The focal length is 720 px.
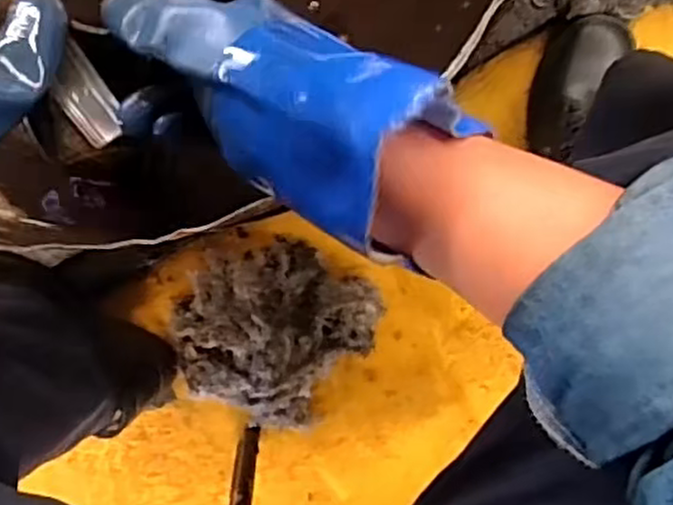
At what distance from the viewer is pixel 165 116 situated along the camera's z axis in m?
0.381

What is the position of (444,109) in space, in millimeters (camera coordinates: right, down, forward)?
(43, -58, 289)

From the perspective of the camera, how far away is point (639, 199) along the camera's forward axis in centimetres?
25.4

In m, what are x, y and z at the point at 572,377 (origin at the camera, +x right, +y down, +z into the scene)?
(0.087, 0.046, 0.271)

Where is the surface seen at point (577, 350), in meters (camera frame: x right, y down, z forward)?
(0.086, 0.035, 0.263)

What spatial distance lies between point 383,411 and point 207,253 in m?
0.249

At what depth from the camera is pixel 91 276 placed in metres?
0.753

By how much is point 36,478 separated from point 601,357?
2.342 ft

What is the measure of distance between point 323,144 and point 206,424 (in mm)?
572

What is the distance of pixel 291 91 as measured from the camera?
29.8 centimetres

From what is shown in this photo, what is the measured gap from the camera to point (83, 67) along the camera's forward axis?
15.08 inches

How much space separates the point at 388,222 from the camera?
319mm

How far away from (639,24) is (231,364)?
52.6 centimetres

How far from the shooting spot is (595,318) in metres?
0.257

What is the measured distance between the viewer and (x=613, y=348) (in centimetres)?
25.4

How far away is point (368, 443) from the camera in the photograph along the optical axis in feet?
2.540
